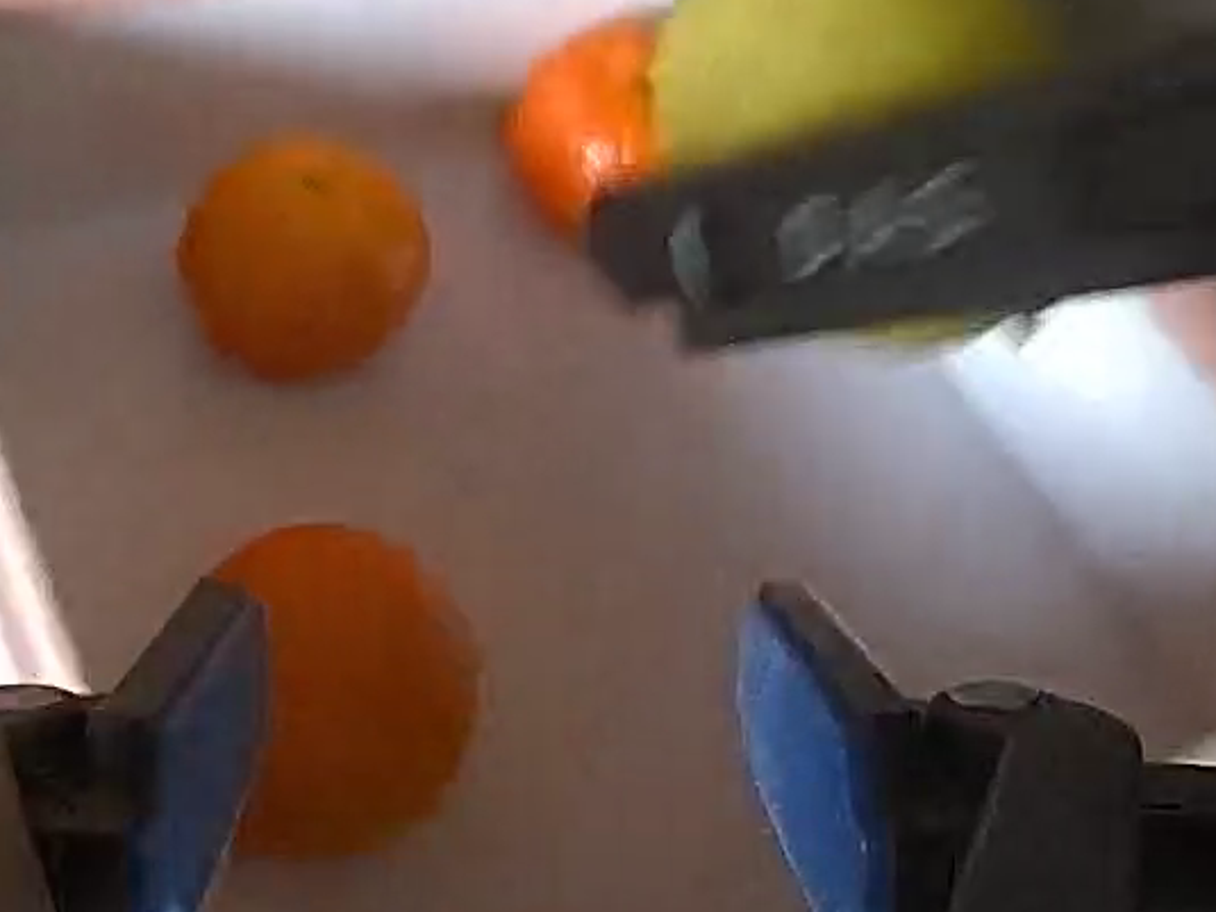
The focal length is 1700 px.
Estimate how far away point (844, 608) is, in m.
0.295
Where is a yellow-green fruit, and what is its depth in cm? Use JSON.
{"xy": [837, 17], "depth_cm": 20.9}
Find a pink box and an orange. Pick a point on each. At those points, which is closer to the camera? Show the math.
Pink box: at (1117, 499), depth ≈ 29.9 cm
Orange: at (371, 662), depth ≈ 23.4 cm
Depths: 23.4 < 29.9
Closer: orange
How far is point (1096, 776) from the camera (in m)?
0.089
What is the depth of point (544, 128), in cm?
33.2
